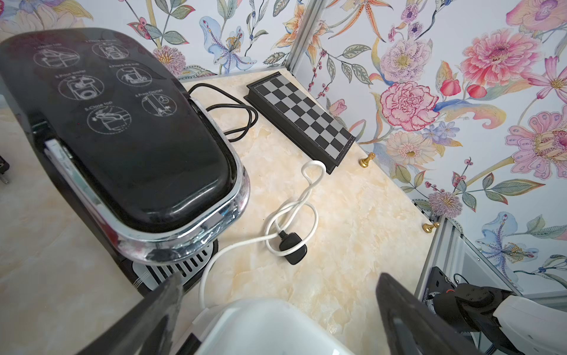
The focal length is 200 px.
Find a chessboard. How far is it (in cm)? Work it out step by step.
Pixel: (316, 132)
Edge pixels: (258, 80), (343, 157)
Span in pixels = √((343 - 258)² + (157 - 80)²) = 115 px
Real span ≈ 31.5 cm
Distance from the camera = focal length · real span / span in pixels = 200 · 31.5 / 115 = 54.8 cm
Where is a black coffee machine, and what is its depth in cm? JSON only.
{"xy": [138, 158], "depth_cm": 12.2}
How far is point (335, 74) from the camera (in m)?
0.708
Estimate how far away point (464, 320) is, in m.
0.358
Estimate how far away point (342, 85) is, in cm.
70.8
